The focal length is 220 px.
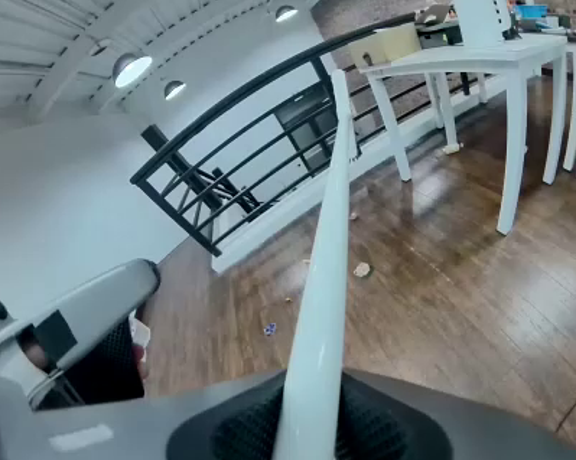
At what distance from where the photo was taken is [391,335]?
2.399 ft

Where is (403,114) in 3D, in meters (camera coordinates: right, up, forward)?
(0.931, 1.002, 1.598)

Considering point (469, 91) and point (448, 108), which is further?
point (469, 91)

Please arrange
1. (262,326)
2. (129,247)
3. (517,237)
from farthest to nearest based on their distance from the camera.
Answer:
(129,247) → (262,326) → (517,237)

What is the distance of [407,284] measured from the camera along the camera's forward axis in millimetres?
843

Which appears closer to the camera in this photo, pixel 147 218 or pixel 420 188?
pixel 420 188

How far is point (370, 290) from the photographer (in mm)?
931

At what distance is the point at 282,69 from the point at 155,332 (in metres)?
2.338

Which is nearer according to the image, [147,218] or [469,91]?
[469,91]

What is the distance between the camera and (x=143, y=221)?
14.908 ft

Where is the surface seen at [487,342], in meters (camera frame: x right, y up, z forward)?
(0.681, -0.372, 0.500)

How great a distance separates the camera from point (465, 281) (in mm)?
696

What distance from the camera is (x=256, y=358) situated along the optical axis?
3.313 feet

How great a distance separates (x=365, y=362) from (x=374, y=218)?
0.834 meters

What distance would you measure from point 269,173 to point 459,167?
51.34 inches

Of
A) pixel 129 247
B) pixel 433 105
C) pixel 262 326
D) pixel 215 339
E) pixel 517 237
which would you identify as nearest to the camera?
pixel 517 237

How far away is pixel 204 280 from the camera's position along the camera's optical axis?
1868 mm

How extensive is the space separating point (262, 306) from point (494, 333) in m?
1.164

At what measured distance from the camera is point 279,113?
19.993 feet

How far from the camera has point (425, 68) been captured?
0.630m

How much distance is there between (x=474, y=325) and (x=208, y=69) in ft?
22.264

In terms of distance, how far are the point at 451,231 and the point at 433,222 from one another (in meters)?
0.111

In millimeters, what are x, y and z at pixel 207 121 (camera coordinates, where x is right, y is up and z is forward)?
(-513, 684, 1313)
